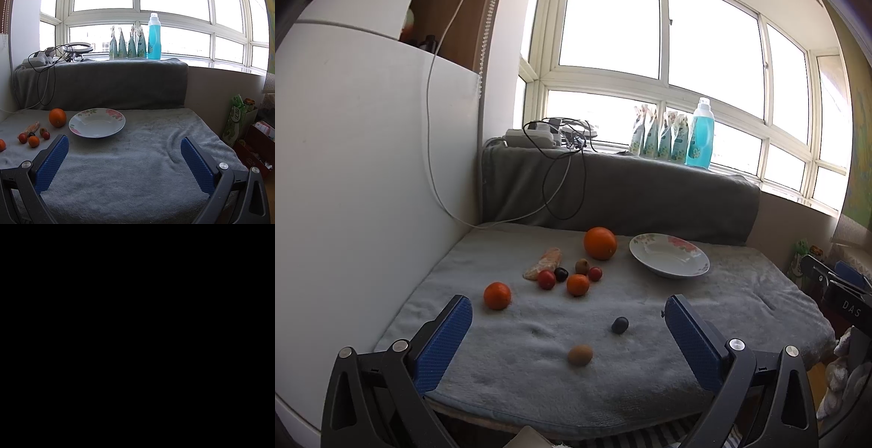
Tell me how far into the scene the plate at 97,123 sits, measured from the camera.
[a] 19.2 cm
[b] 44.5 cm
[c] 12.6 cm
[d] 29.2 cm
[b]
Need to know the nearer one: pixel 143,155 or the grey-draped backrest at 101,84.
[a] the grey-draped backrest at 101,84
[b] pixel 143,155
[b]
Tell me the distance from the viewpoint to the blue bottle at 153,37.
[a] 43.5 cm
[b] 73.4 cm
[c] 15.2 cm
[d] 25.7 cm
[b]
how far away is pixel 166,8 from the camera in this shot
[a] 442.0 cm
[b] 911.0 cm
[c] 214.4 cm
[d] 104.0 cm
[d]
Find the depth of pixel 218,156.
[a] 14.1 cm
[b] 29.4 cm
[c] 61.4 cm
[b]
